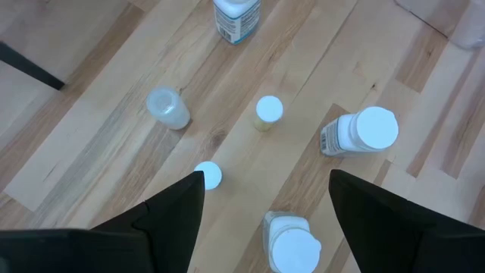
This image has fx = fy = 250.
### With respect to the image's vertical axis, is the small white cap seen at [213, 173] displaced down or up from the white bottle cap seen at [297, 247]?
up

### Seen from the wrist camera, is moving the small white cap seen at [213, 173] toward the white bottle cap seen at [297, 247] a move to the right or to the left?
right

